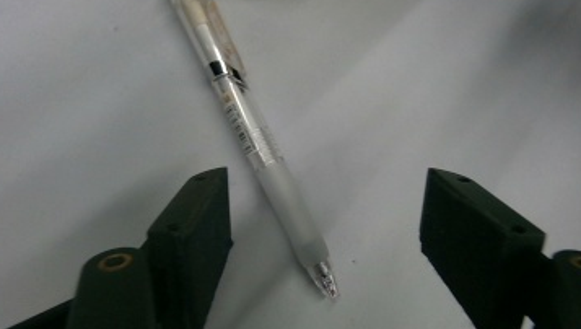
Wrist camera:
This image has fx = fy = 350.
> The point at [414, 318] nearer to the lens than the point at [228, 222]? Answer yes or no.
no
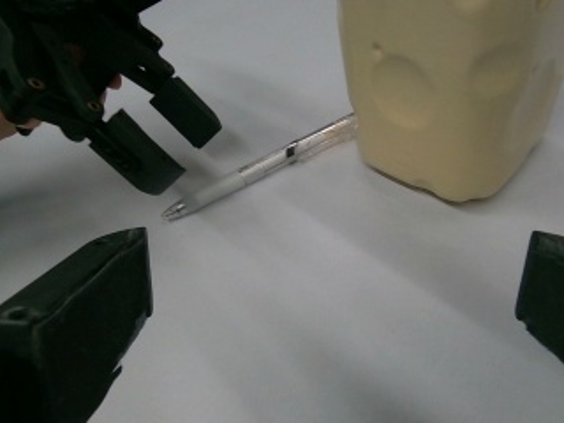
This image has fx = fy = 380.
> The point at [503, 233] nearer to the lens than the pen holder at pixel [457, 87]? Answer yes or no.
no
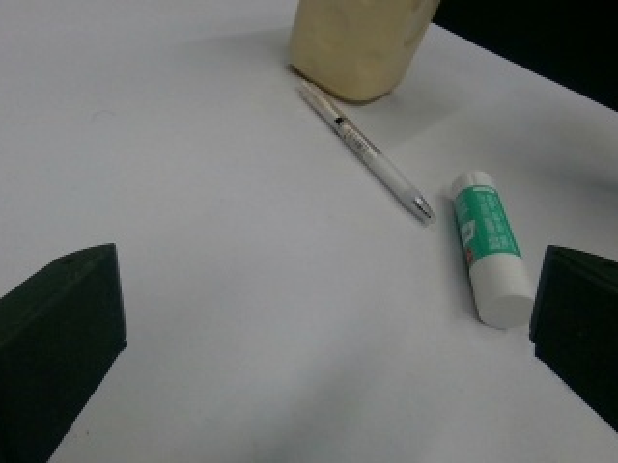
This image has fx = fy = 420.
> The pen at pixel [365, 153] nearer to the lens than the glue stick at pixel [489, 247]? Answer yes or no.
no
